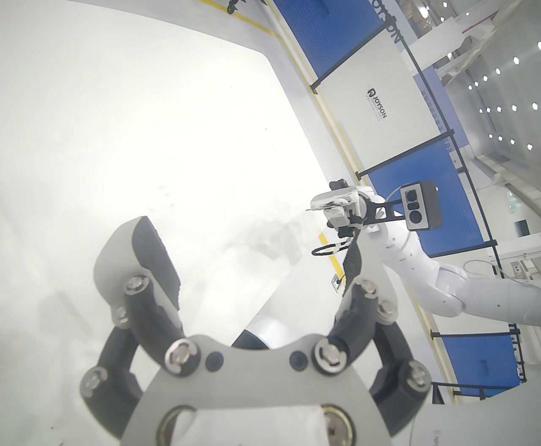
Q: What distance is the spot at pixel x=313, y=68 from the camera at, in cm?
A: about 276.8 cm
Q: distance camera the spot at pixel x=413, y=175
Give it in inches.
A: about 102.8 in
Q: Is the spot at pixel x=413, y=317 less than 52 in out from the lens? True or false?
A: false
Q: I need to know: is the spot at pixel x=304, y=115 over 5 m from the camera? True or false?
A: false
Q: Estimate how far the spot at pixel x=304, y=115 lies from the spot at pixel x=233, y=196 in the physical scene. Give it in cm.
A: about 249.9 cm
